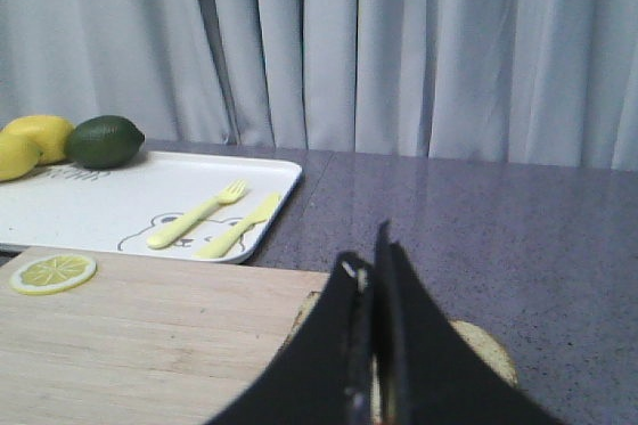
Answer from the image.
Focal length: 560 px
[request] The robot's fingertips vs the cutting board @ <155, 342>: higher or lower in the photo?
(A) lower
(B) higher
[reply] B
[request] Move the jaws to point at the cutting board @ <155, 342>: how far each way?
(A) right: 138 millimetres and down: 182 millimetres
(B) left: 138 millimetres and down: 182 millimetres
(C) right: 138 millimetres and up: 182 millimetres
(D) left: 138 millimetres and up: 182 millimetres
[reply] B
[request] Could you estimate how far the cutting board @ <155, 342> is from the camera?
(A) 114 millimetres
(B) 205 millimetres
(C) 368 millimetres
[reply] C
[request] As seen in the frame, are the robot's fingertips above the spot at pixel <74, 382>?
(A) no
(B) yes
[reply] B
